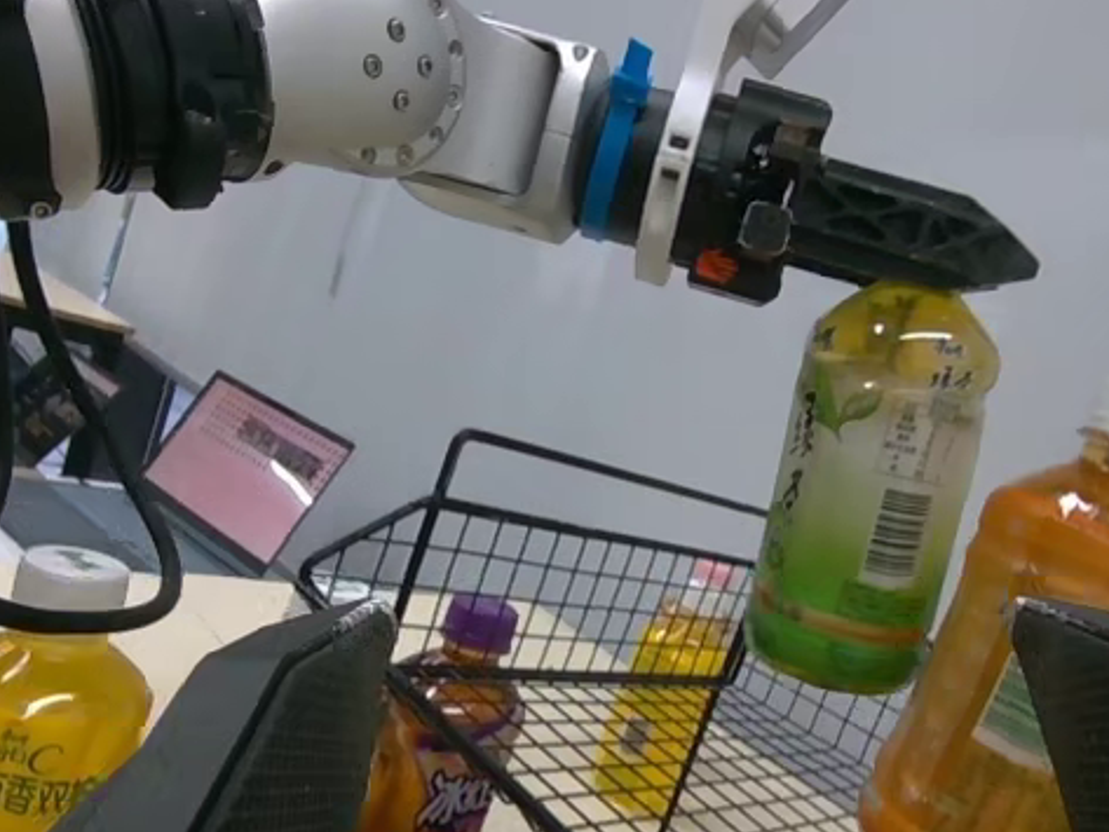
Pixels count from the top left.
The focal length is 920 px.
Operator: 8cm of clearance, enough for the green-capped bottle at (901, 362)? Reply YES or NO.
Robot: YES
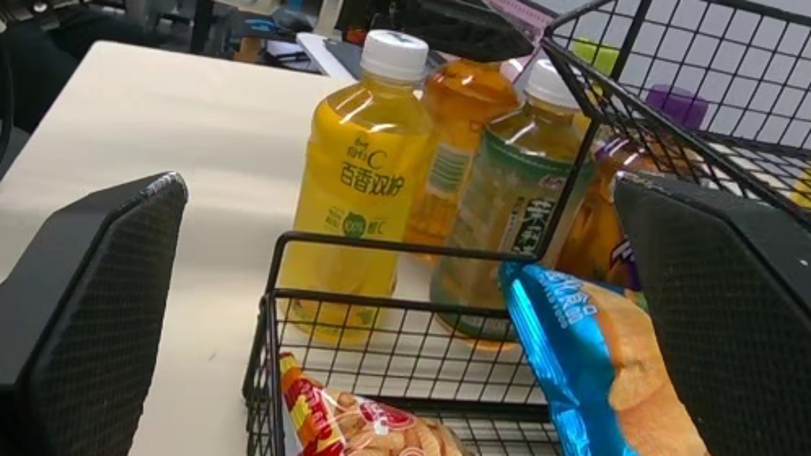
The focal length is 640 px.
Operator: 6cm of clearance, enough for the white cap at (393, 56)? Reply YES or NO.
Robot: YES
